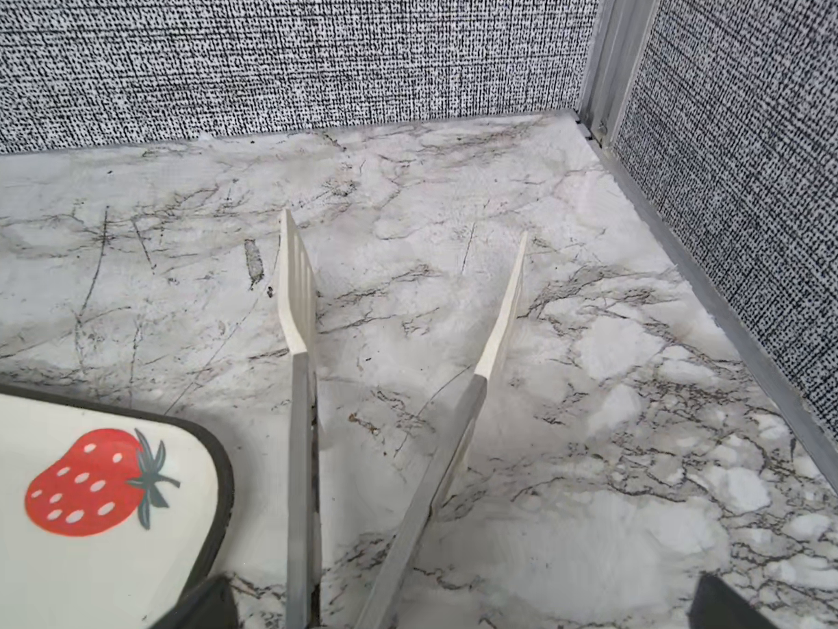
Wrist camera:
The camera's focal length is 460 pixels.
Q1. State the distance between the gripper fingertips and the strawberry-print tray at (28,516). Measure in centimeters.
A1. Approx. 22.2 cm.

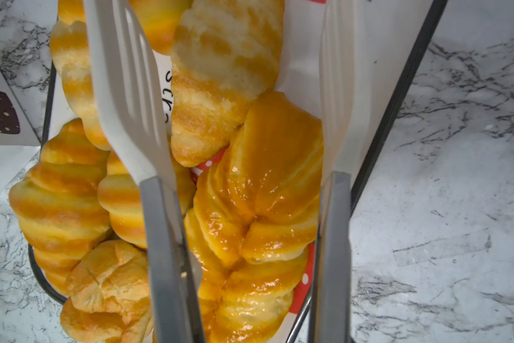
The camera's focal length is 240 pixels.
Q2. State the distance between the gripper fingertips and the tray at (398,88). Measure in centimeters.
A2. Approx. 14.7 cm.

